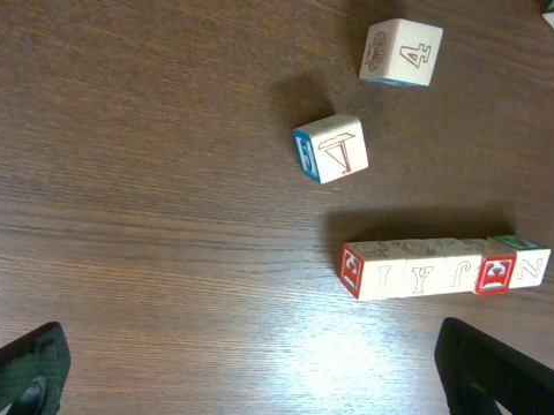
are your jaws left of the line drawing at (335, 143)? yes
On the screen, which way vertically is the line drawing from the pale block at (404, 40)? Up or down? down
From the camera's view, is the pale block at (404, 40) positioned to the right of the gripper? yes
